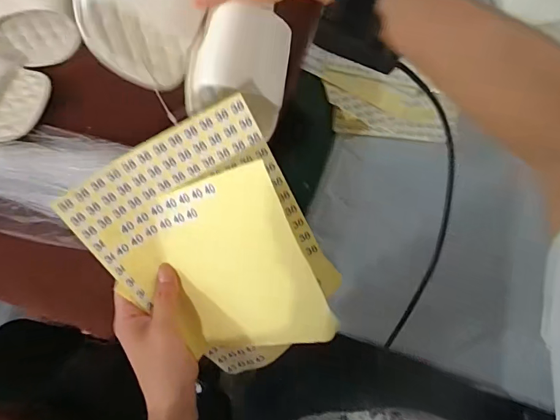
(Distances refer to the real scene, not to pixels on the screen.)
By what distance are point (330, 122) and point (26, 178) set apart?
381 millimetres

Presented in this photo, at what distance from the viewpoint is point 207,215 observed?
0.343m

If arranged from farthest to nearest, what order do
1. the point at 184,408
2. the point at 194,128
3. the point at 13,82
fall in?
1. the point at 13,82
2. the point at 184,408
3. the point at 194,128

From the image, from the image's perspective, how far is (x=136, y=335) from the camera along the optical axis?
0.351 metres

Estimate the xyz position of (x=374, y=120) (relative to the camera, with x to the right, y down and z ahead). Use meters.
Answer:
(0.134, -0.127, 0.588)

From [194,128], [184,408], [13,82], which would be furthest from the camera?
[13,82]

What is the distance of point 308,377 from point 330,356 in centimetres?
4.3

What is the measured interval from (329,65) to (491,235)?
0.322 meters

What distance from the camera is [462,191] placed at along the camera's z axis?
455 mm

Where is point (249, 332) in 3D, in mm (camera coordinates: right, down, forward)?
(-27, 108, 367)

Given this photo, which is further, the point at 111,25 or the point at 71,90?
the point at 71,90

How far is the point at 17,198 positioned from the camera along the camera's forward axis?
1.374 feet

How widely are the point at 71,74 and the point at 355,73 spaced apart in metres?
0.366

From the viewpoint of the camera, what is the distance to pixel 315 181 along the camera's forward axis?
0.565 metres

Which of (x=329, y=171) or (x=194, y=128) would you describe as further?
(x=329, y=171)

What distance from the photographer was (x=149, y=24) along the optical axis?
35.4 cm

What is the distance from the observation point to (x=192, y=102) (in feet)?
1.192

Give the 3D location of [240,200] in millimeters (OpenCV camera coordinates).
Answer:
(-30, -7, 317)

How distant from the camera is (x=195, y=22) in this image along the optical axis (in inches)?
14.29

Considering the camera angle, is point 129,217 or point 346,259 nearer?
point 129,217

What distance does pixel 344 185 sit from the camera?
568 mm

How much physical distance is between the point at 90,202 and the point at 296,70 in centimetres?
34.4

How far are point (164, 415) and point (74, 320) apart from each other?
0.499 feet
